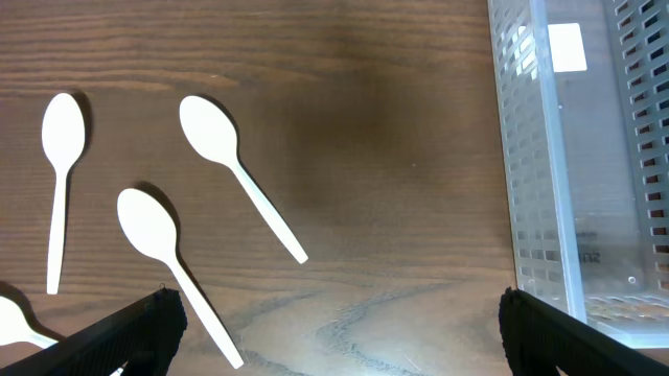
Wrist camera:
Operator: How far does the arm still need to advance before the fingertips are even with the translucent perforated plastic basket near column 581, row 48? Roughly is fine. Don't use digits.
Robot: Two hundred fifty-one millimetres
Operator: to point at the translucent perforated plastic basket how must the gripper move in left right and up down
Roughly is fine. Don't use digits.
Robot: Two hundred fifteen millimetres to the right; fifty-three millimetres up
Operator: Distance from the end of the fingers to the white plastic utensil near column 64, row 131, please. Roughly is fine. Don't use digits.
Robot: Three hundred twenty-three millimetres
